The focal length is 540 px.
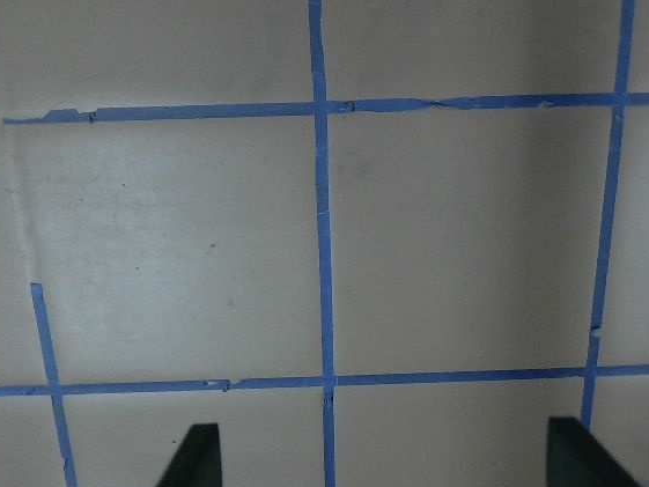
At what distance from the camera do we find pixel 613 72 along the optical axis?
415mm

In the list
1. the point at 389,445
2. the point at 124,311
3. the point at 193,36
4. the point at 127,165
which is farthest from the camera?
the point at 389,445

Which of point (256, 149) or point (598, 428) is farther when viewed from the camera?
point (598, 428)

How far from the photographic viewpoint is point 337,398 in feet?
1.620

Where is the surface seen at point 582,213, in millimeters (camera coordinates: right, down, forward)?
(216, -25, 445)

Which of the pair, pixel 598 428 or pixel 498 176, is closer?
pixel 498 176

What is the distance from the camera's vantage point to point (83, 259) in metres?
0.461

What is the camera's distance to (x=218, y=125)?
430 mm

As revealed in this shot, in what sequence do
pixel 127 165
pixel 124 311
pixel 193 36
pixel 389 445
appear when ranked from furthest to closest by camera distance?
pixel 389 445
pixel 124 311
pixel 127 165
pixel 193 36

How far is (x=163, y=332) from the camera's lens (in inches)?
18.82

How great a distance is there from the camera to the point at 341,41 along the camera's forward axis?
1.351 feet

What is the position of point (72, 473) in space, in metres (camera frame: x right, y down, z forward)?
(-0.240, 0.219, 0.518)

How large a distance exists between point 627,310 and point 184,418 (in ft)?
1.347

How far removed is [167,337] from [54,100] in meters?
0.215

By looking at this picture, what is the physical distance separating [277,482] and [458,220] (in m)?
0.303

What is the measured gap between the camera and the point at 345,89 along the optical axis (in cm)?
42.1

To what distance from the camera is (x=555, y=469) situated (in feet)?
0.454

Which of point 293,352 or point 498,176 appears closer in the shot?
point 498,176

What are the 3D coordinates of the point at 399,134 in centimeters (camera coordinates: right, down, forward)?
(6.0, -8.7, 43.0)

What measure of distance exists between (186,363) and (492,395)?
27.9 centimetres

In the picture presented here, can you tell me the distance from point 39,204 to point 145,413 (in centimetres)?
20.7

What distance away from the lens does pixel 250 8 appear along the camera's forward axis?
40.6 cm

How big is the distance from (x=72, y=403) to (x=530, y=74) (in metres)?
0.487
